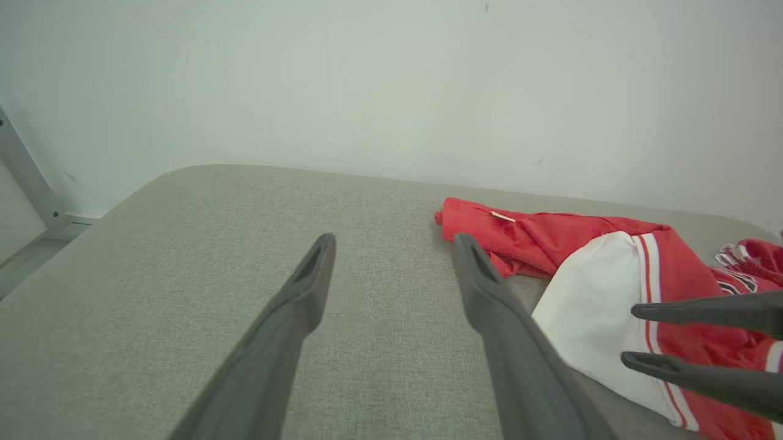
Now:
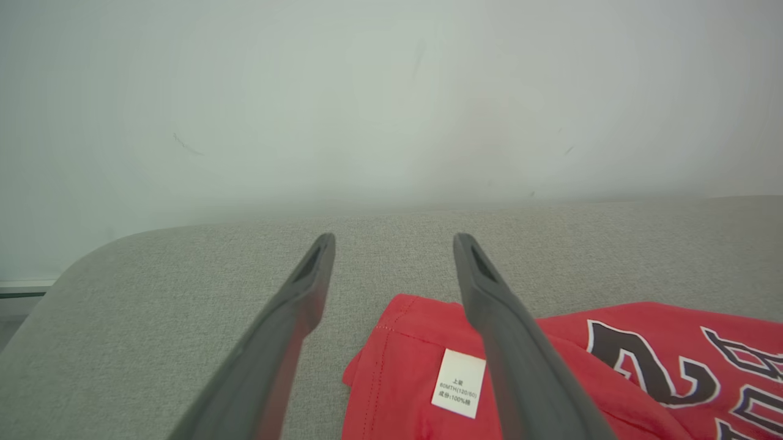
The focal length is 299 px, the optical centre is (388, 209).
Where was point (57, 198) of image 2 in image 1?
[141, 148]
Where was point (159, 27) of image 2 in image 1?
[249, 40]
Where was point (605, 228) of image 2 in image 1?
[525, 200]
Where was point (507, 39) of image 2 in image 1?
[471, 74]
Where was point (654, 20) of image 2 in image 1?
[578, 71]
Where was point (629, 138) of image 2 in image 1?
[573, 161]
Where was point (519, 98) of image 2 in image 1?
[482, 117]
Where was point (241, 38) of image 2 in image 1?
[298, 53]
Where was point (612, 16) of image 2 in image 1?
[546, 66]
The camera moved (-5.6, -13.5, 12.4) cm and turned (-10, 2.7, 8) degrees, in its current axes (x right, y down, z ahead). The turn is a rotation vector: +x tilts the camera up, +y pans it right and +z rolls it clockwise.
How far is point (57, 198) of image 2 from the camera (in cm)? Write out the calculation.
Match in image 1: (141, 148)
Lens distortion: too large to triangulate
Depth ≈ 42.0 cm
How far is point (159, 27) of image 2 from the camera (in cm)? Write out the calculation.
Match in image 1: (249, 40)
Lens distortion: too large to triangulate
Depth ≈ 29.6 cm
